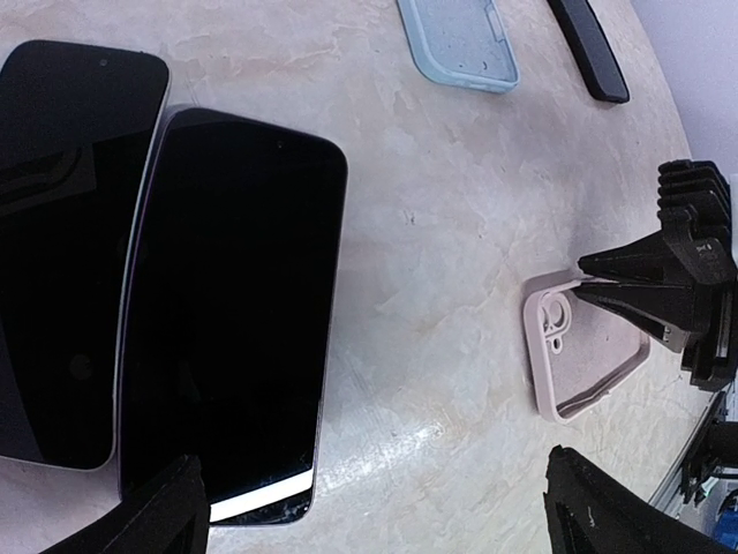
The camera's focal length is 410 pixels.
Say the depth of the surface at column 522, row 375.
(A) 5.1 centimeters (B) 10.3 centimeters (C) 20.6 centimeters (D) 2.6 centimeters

(C) 20.6 centimeters

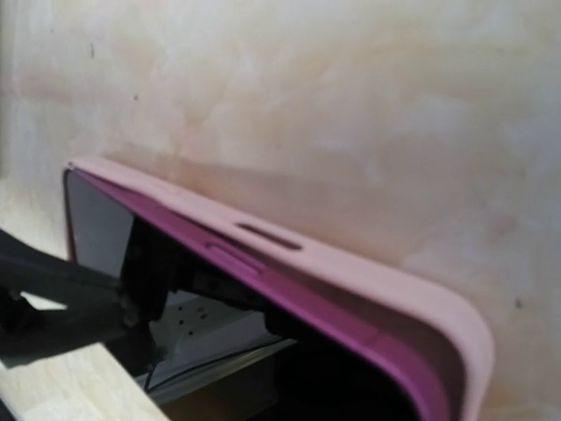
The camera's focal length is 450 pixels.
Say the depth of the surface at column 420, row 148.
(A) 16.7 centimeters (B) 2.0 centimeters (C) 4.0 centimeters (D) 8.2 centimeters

(D) 8.2 centimeters

